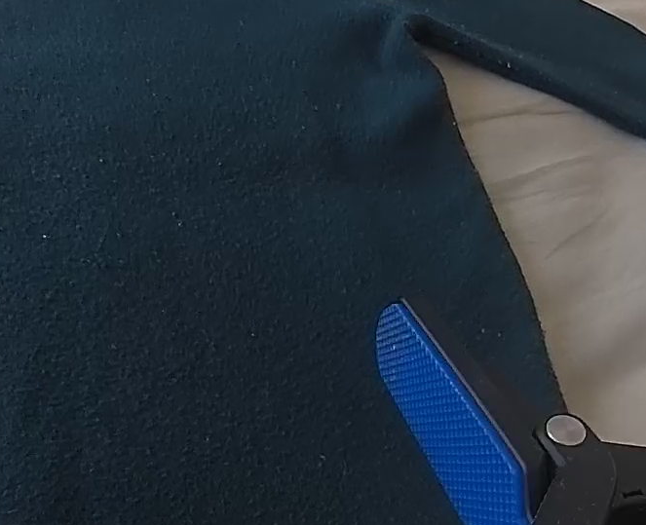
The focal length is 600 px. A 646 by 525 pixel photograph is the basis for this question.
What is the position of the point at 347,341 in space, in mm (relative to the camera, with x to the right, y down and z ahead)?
(7, 21, 160)

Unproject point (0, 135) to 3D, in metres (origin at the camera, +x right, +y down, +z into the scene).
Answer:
(-0.093, -0.035, 0.154)

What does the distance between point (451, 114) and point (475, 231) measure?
44 mm

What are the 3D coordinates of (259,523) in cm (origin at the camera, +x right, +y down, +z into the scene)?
(-1.1, 6.2, 13.3)

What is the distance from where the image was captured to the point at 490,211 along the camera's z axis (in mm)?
195

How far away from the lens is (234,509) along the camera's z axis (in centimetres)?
13.3

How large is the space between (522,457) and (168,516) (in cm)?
8.6

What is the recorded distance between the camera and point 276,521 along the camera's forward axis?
13.5 centimetres

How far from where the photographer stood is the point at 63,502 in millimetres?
122

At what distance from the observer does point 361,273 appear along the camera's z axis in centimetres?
17.0

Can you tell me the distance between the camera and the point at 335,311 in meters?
0.163

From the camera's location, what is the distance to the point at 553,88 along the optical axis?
0.230 m

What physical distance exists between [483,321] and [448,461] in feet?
0.293

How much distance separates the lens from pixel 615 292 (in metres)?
0.198

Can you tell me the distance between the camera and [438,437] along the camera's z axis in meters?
0.095
